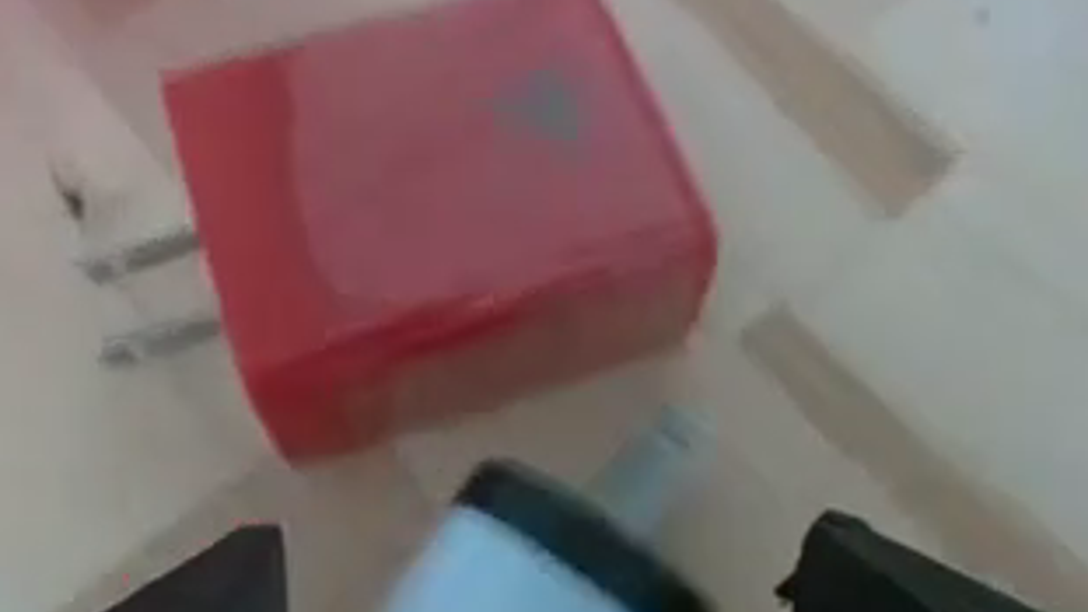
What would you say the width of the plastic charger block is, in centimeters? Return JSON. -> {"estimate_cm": 5.5}
